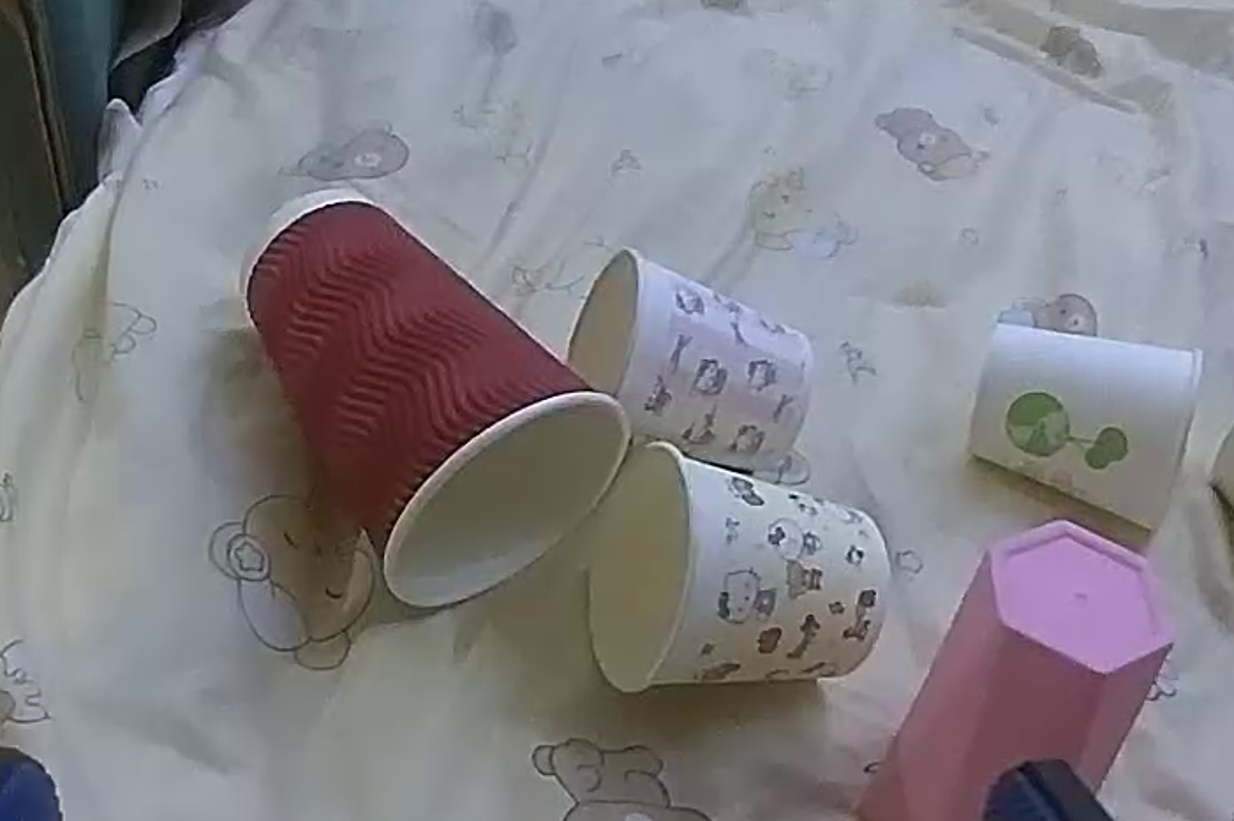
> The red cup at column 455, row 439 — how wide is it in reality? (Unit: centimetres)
It measures about 7.5 cm.
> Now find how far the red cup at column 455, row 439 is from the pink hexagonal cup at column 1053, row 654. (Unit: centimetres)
It comes to 16.3 cm.
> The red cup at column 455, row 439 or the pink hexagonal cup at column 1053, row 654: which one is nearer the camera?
The pink hexagonal cup is nearer.
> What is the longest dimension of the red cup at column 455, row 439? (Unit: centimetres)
around 13.5 cm
